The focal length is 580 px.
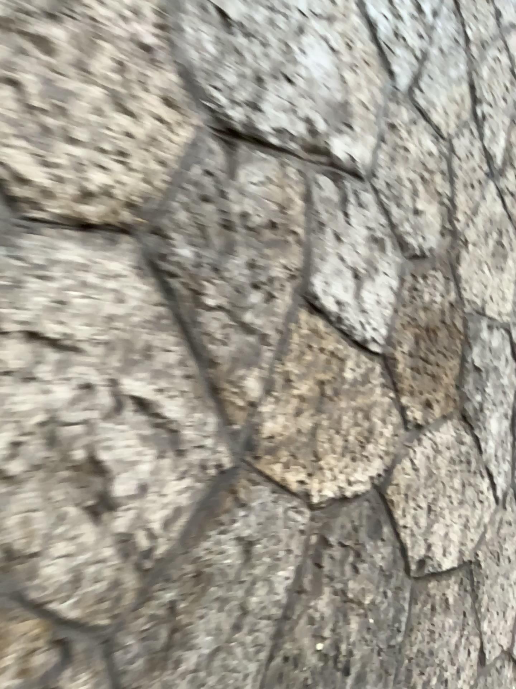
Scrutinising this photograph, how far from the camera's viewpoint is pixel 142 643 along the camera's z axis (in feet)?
2.55

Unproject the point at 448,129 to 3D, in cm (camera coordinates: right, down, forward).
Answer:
(49, -53, 148)

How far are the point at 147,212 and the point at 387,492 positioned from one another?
0.83m

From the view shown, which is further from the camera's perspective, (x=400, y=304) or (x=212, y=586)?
(x=400, y=304)

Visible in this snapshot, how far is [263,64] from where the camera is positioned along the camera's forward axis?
0.96m

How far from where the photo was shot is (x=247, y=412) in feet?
3.04

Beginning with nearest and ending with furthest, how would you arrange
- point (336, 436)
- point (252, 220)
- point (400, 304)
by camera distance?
1. point (252, 220)
2. point (336, 436)
3. point (400, 304)

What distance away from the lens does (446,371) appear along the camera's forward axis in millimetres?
1441

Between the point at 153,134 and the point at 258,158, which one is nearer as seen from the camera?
the point at 153,134

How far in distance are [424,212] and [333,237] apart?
382 mm

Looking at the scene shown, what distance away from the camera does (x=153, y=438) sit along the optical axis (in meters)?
0.80

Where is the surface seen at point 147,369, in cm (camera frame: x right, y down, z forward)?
(-15, 4, 79)

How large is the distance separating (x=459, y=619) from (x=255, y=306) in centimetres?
113

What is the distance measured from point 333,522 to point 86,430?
1.92 feet

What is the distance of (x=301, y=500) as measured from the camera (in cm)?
103

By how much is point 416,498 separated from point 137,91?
1.06m

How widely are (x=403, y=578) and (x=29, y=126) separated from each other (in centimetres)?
118

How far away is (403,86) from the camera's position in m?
1.31

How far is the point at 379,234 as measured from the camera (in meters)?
1.23

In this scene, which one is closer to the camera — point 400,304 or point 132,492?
point 132,492

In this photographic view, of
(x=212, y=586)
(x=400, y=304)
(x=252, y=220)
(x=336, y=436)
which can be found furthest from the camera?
(x=400, y=304)

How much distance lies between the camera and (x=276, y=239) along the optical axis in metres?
0.98

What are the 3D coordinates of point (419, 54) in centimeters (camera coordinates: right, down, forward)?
(39, -67, 137)
